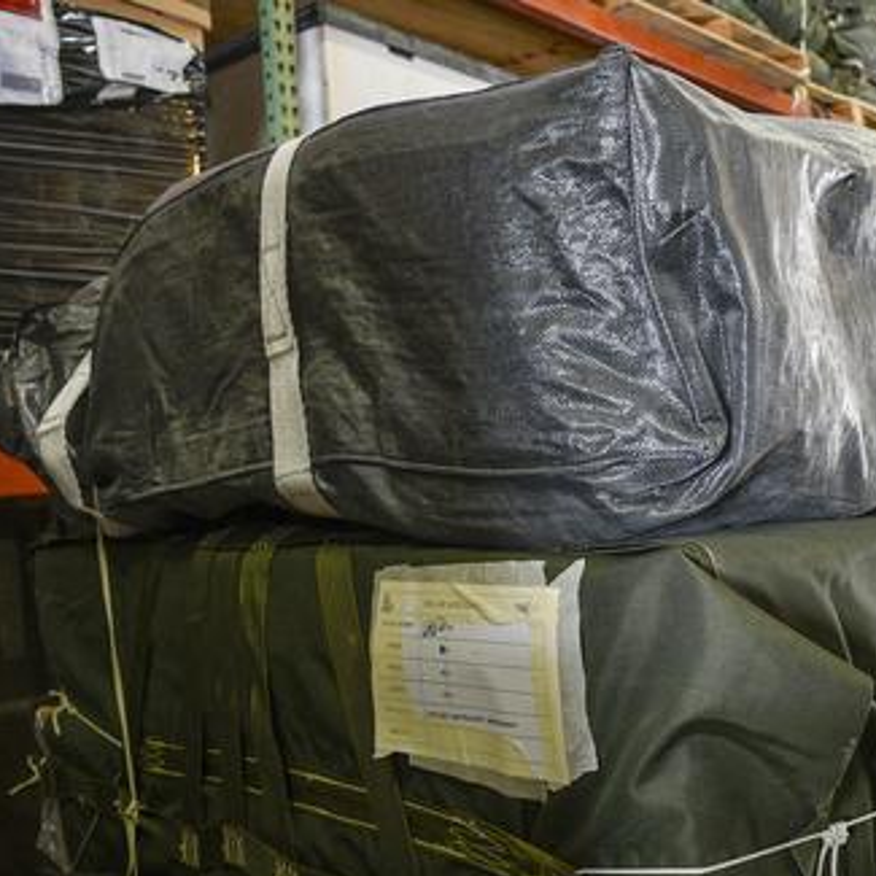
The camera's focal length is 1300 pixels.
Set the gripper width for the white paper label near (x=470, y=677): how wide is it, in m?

0.169

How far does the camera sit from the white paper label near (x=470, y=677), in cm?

95.2

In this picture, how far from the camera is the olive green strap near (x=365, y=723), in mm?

1046

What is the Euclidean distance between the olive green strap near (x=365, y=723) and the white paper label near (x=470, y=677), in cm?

14.1

